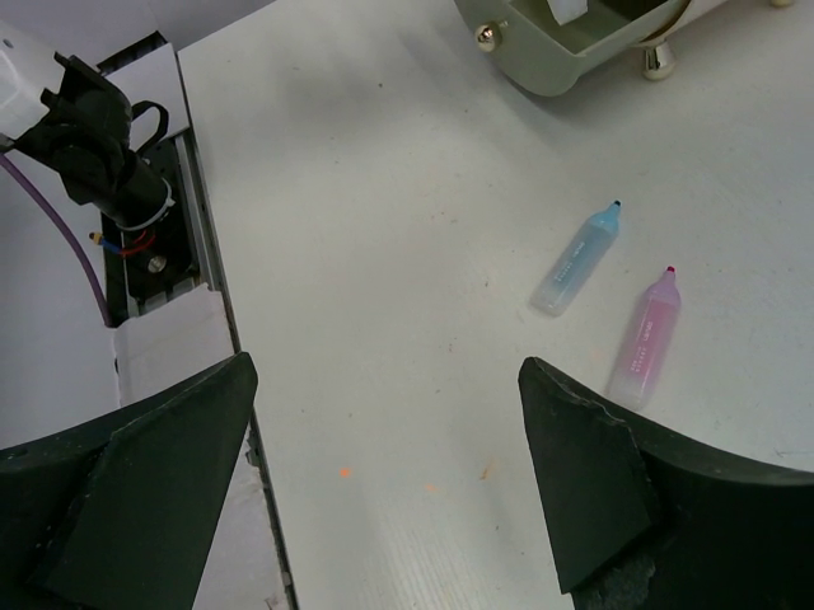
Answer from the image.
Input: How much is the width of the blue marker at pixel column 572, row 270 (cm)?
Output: Around 2.3cm across.
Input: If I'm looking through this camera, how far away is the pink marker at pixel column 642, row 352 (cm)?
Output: About 31.4cm from the camera.
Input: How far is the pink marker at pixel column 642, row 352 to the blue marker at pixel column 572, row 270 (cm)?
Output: Around 7.4cm, point to point.
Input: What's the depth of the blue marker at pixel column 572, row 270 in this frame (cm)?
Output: It's roughly 35.1cm from the lens.
